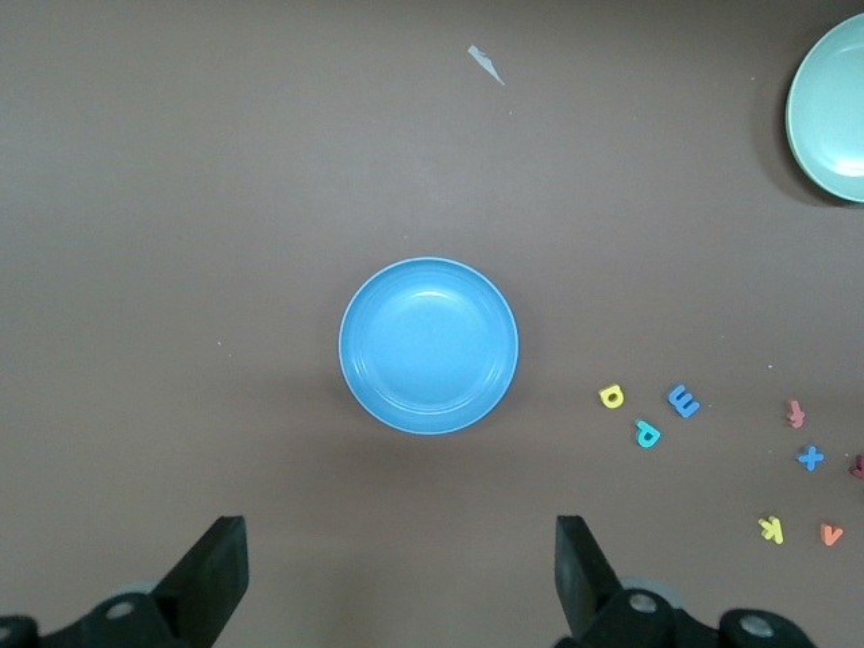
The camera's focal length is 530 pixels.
Q: Estimate the blue plate seen at (427, 336)'s real width, not how big it looks in the image. Tell me briefly.
A: I'd say 19.7 cm.
Q: Could you estimate how far the blue plate seen at (427, 336) is from the camera? Tell me briefly.
A: Roughly 59.7 cm from the viewpoint.
